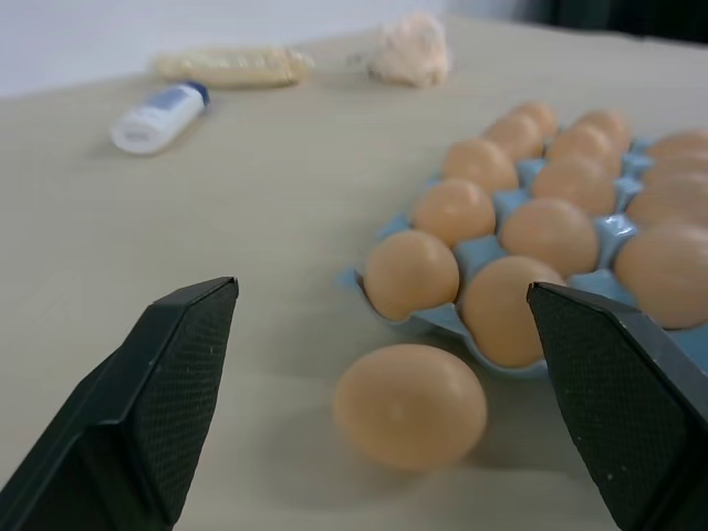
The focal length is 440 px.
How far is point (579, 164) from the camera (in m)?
0.219
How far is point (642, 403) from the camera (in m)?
0.064
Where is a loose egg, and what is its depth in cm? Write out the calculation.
Position in the image: (409, 405)
Edges: (333, 407), (487, 407)
Apparent size = 487 - 333 = 154 px
Physical size: about 4.8 cm
Distance from the camera = focal length * physical size / apparent size = 440 * 4.8 / 154 = 13.7 cm
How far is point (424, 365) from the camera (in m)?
0.135
